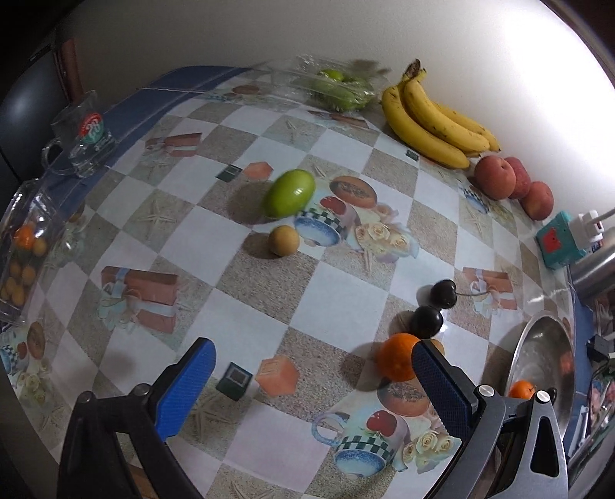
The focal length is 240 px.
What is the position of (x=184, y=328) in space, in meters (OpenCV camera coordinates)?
(-0.098, 0.045, 0.159)

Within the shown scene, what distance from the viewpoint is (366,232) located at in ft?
0.712

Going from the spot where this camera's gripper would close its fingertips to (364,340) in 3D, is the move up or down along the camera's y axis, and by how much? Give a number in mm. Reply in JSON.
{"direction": "down", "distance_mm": 20}

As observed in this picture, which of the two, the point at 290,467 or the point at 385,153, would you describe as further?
the point at 385,153

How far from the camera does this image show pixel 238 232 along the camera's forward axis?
0.199m

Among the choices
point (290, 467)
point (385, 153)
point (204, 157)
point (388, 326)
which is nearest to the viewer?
point (290, 467)

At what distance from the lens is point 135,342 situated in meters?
0.146

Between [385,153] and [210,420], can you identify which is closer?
[210,420]

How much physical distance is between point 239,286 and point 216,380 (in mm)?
75

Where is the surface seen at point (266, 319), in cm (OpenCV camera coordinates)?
(-3.3, 3.7, 17.3)

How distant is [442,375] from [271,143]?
0.914 ft

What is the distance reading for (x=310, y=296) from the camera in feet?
0.607

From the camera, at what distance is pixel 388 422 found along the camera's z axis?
0.489 feet

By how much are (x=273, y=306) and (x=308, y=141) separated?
0.671 ft

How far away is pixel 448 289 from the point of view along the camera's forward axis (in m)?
0.182

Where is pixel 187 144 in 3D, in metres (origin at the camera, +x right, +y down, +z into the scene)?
(-0.157, -0.160, 0.238)

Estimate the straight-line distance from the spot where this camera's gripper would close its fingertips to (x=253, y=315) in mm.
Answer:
61

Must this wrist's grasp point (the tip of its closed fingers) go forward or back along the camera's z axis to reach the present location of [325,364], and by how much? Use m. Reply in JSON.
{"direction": "forward", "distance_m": 0.035}

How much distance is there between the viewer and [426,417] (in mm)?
153

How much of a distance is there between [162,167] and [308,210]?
0.611ft

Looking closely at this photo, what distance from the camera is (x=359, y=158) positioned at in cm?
25.8

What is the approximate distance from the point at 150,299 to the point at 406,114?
0.388m

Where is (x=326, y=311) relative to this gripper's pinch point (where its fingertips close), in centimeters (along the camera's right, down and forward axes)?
(1.2, -0.3, 5.1)

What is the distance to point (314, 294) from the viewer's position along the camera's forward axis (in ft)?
0.611

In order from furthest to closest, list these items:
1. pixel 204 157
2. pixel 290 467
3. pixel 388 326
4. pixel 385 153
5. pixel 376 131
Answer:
1. pixel 376 131
2. pixel 385 153
3. pixel 204 157
4. pixel 388 326
5. pixel 290 467

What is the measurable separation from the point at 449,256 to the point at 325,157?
0.584ft
